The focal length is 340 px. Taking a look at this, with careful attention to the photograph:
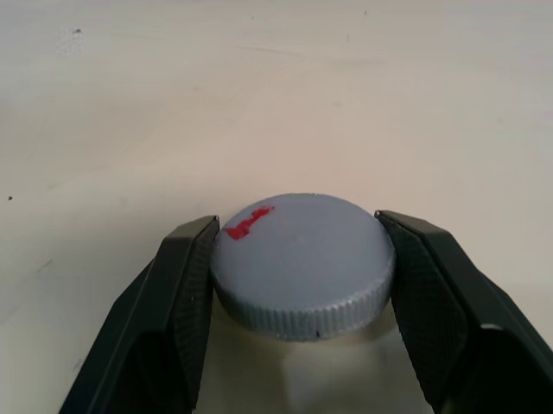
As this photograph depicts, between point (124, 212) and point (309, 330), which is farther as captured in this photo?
point (124, 212)

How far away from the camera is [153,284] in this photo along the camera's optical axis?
0.065 meters

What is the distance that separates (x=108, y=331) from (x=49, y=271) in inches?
2.61

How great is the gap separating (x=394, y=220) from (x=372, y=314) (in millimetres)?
26

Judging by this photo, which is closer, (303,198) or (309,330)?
(309,330)

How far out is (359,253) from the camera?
81mm

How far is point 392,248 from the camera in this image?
0.275 ft

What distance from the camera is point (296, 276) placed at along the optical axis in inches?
2.98

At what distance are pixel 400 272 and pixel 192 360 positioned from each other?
51mm

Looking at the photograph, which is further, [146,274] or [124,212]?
[124,212]

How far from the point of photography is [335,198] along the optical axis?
9.8 centimetres

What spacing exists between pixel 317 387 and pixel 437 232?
49mm

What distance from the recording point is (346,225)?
3.49 inches

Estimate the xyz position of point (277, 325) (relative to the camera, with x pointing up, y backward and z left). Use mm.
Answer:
(-25, -70, -2)

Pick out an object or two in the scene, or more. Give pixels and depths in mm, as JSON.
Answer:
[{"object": "lid", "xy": [301, 259], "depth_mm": 80}]

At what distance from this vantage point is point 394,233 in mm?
86

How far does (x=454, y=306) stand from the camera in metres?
0.061

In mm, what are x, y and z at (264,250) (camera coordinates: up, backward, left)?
(-11, -83, 1)
